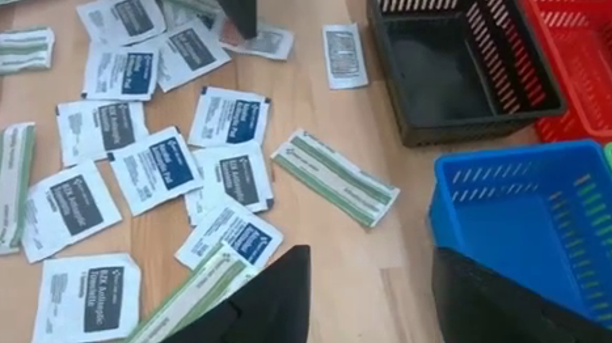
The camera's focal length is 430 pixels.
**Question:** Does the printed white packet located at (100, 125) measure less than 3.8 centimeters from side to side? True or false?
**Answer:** False.

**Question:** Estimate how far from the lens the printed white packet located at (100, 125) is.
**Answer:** Around 29.4 centimeters.

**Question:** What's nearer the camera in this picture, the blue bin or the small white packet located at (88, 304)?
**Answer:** The small white packet.

